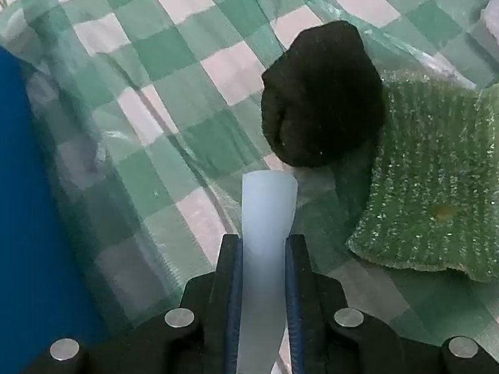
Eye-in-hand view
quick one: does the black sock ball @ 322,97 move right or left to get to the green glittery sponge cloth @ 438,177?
right
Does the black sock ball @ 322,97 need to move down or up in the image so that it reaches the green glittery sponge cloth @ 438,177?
down
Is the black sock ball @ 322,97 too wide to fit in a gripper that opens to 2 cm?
yes
